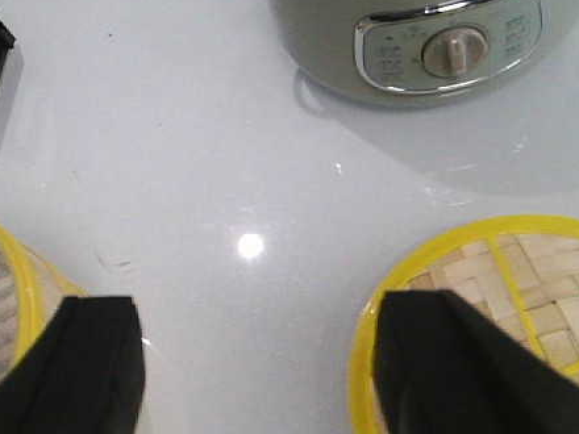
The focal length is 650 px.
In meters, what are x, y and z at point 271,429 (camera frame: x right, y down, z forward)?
(-0.012, 0.134, 0.424)

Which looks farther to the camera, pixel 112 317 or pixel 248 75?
pixel 248 75

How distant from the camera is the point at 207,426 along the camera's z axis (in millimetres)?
433

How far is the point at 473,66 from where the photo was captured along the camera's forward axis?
0.43m

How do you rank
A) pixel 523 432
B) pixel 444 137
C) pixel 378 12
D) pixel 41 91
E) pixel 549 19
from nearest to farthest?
pixel 523 432 → pixel 378 12 → pixel 549 19 → pixel 444 137 → pixel 41 91

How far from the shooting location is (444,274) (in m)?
0.42

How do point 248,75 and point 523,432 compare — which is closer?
point 523,432

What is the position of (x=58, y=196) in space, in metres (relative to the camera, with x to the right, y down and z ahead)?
(-0.201, -0.017, 0.552)

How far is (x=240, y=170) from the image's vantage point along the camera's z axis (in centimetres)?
52.5

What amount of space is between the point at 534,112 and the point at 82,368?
0.47m

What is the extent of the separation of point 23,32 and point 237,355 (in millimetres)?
443

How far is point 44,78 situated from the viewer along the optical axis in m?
0.63

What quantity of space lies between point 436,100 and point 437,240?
110 millimetres

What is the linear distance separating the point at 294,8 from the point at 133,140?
0.20 m

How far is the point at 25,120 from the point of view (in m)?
0.61

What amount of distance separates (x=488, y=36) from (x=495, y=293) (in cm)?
16.0

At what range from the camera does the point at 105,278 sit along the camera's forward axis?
50.3 cm

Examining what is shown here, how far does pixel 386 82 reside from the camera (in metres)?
0.45

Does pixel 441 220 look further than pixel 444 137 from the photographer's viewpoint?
No

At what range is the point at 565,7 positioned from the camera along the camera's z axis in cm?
43.9

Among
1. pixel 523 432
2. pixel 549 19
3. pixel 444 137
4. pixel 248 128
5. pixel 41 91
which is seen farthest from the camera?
pixel 41 91

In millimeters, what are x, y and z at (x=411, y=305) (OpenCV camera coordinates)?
(19, 13, 103)

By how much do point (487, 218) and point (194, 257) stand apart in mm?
214
